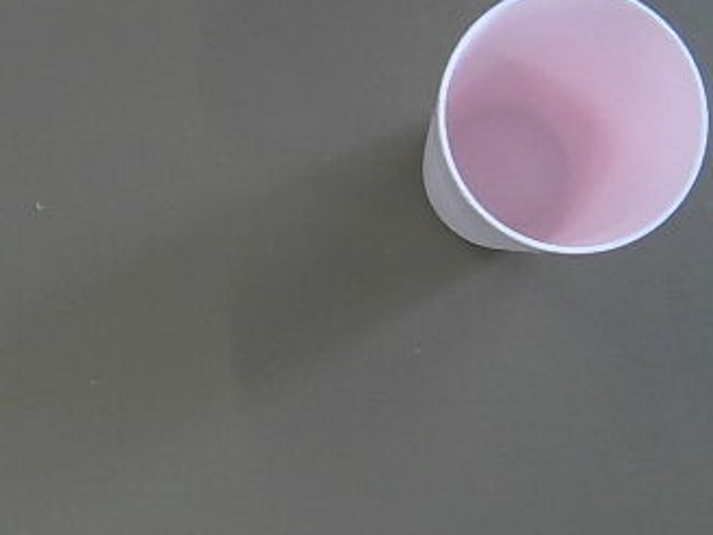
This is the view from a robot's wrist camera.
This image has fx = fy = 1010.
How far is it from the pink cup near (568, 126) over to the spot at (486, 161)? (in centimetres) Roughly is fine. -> 3 centimetres
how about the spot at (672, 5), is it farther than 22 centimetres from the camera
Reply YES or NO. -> YES
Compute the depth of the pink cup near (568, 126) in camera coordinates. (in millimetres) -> 365 millimetres
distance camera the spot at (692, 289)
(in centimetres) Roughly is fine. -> 37 centimetres
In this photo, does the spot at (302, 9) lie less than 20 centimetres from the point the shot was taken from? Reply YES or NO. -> NO
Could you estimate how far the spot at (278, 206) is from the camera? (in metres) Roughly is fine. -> 0.36 metres
